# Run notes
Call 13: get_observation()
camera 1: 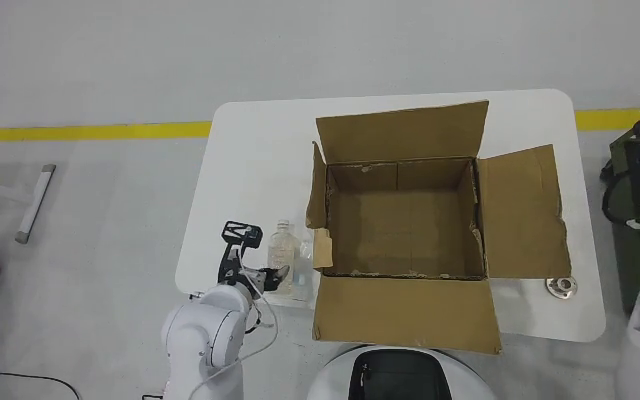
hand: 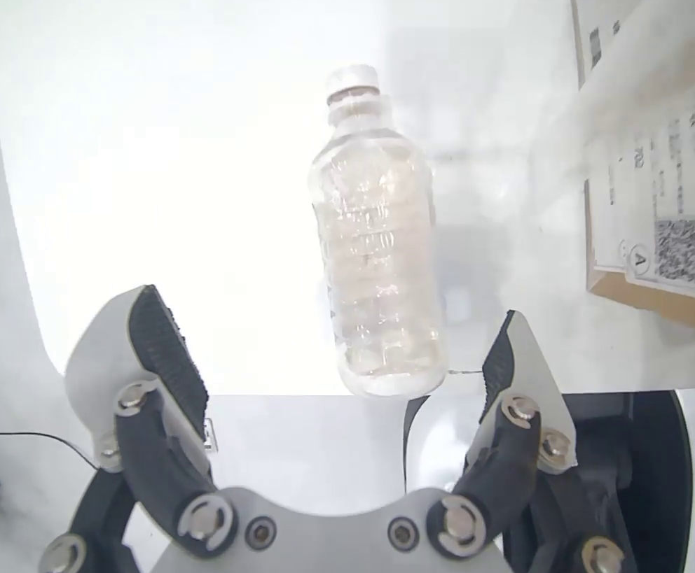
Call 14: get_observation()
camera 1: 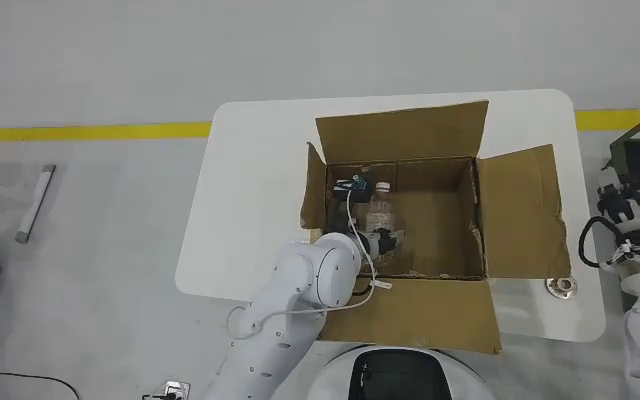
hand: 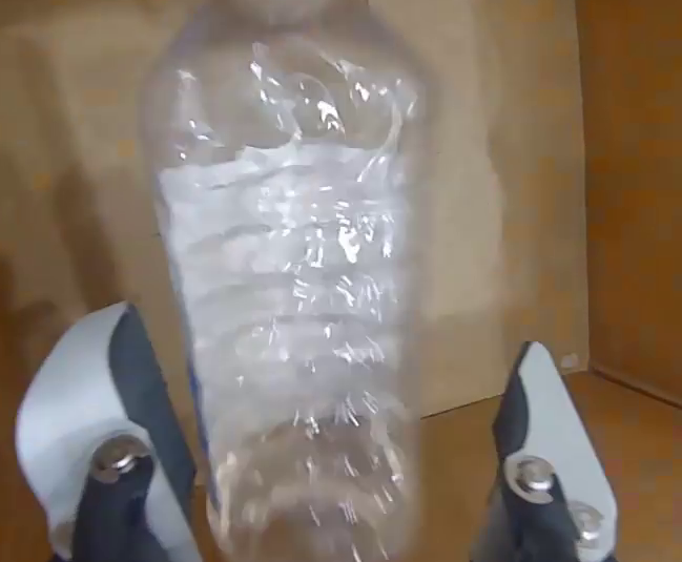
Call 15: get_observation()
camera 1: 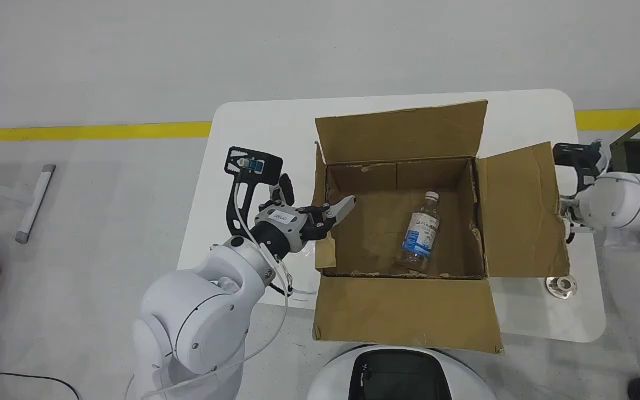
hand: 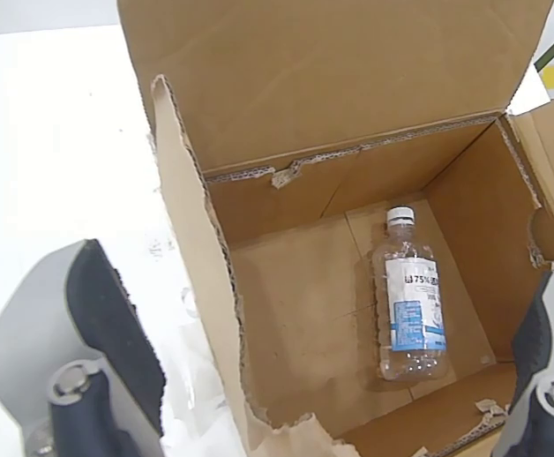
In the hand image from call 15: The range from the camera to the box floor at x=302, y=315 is 44 centimeters.
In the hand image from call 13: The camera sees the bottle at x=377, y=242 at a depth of 19 centimeters.
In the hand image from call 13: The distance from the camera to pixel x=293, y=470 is 100 centimeters.
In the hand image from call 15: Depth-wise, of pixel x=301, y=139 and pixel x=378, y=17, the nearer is pixel x=378, y=17.
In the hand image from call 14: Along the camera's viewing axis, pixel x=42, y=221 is 21 centimeters out.
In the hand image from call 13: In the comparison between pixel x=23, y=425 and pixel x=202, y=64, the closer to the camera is pixel x=202, y=64.
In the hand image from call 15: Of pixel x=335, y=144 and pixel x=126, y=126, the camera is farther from pixel x=126, y=126.
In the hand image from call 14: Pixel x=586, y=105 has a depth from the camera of 27 centimeters.
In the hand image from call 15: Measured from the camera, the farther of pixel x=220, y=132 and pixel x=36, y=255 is pixel x=36, y=255.
